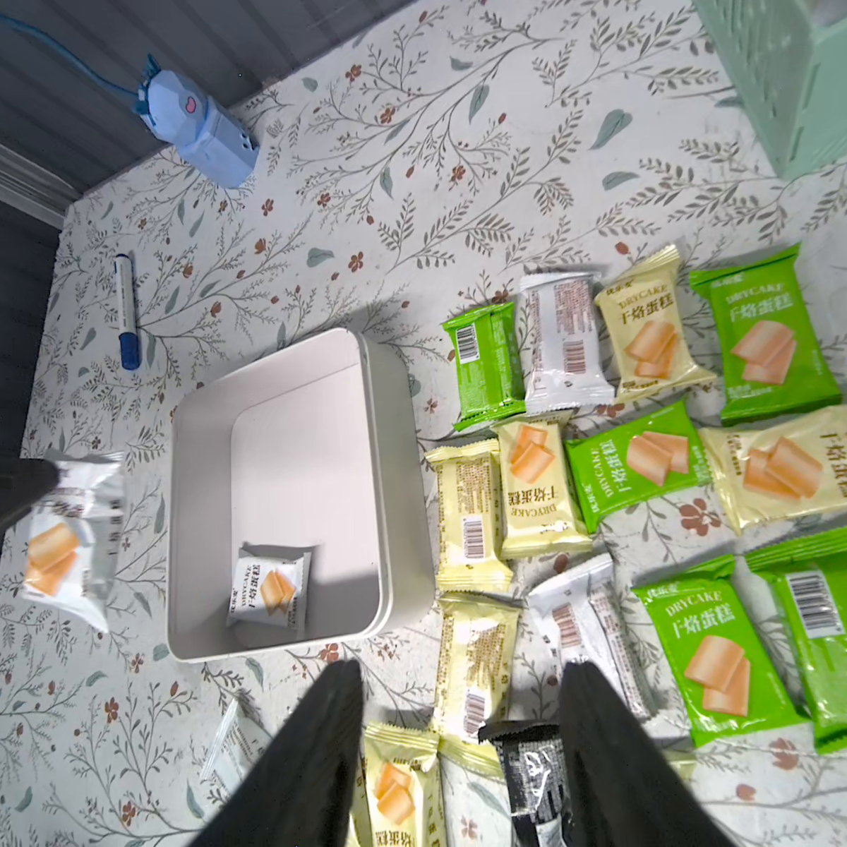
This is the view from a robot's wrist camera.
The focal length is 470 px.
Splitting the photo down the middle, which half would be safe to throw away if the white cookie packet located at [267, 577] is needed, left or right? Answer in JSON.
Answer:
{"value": "right"}
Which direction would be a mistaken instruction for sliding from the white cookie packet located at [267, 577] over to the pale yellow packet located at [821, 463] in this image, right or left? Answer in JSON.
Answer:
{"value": "left"}
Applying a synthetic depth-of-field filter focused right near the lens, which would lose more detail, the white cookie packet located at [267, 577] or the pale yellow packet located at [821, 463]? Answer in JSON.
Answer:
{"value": "the white cookie packet"}
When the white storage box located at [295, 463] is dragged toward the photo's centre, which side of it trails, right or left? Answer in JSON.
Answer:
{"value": "left"}
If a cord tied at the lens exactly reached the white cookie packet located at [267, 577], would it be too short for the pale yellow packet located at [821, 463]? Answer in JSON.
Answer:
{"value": "no"}
